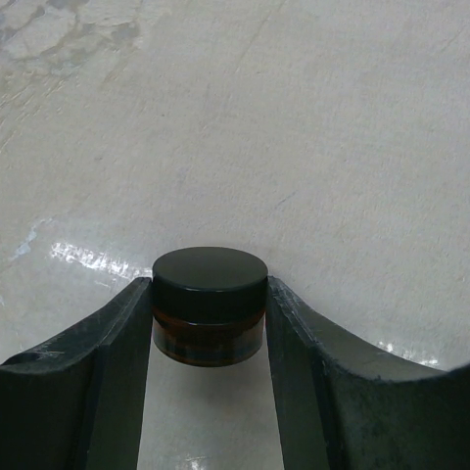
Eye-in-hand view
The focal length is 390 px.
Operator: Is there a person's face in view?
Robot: No, there isn't.
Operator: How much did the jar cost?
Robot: Can't tell from the photo.
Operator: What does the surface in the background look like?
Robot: Smooth, shiny and grey, with some scuffs.
